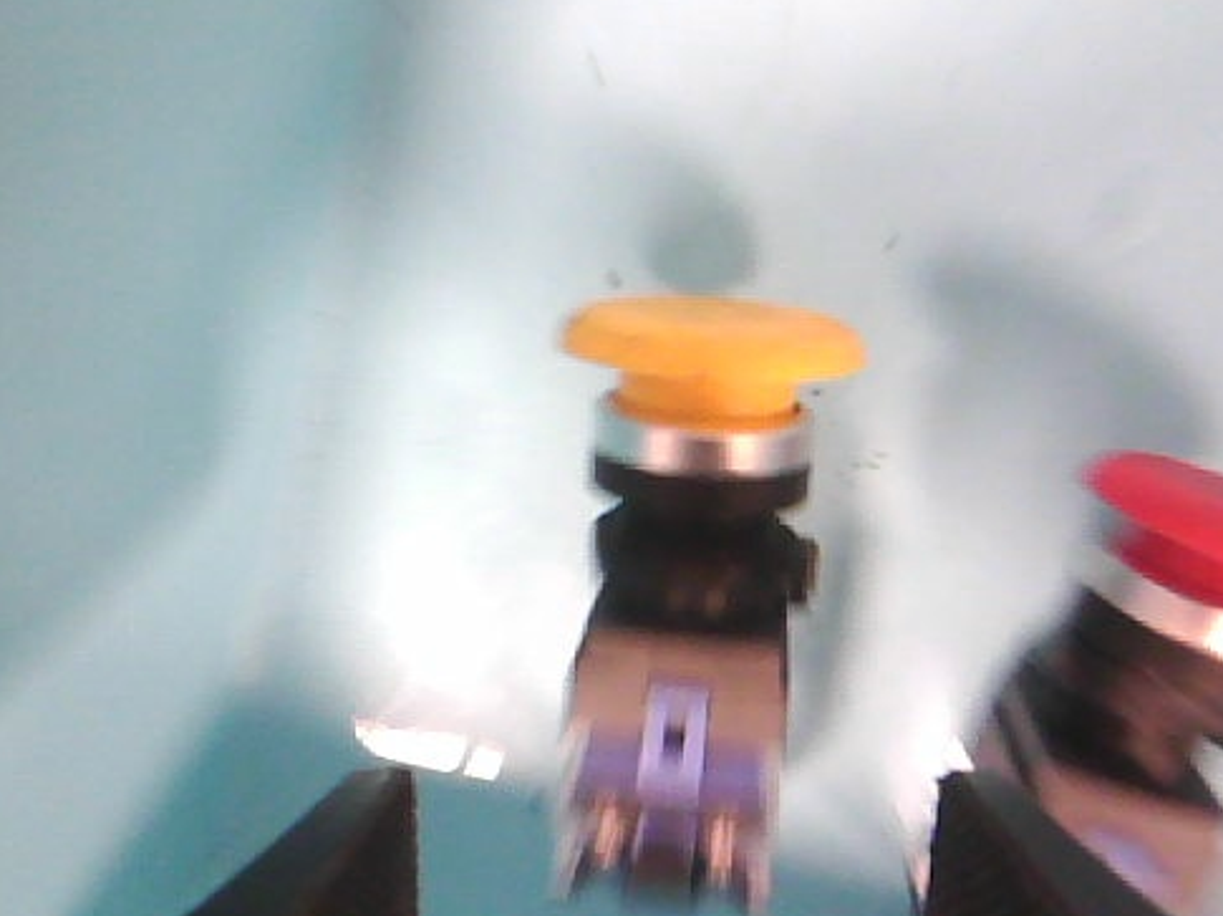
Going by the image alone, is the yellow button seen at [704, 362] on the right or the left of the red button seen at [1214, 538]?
left
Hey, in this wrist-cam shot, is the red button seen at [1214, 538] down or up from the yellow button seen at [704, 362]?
down
